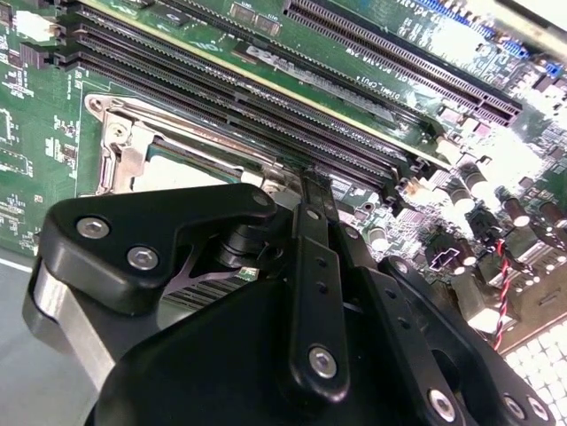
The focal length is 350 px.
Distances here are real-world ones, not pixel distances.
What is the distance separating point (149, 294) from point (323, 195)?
0.294 ft

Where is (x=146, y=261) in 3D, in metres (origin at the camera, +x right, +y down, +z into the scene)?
(-0.029, 0.011, 0.075)

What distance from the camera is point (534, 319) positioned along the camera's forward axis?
6.08 inches

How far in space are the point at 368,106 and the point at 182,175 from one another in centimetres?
8.3

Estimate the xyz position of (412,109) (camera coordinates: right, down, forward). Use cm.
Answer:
(5.0, -3.8, 13.4)

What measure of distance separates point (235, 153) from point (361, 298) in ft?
0.279

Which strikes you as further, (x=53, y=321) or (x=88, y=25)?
(x=88, y=25)

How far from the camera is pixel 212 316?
72 millimetres

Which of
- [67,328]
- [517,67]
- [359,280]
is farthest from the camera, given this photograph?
[517,67]

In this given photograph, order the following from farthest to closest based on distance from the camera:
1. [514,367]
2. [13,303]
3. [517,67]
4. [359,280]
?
[13,303], [514,367], [517,67], [359,280]

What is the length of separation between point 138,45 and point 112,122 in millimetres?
34

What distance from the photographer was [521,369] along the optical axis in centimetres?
15.3

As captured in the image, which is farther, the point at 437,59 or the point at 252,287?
the point at 437,59

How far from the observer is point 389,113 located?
0.121 meters

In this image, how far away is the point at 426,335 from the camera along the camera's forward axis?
103 mm

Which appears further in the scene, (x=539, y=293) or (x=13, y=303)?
(x=13, y=303)

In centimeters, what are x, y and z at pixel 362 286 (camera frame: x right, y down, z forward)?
(2.2, 2.1, 9.7)

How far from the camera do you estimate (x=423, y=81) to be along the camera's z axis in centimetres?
11.7

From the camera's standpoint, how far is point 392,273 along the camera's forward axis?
0.384ft

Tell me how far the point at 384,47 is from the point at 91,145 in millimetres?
129

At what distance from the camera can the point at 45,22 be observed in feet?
0.364

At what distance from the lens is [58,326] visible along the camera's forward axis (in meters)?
0.078

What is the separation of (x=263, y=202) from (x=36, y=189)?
5.22 inches
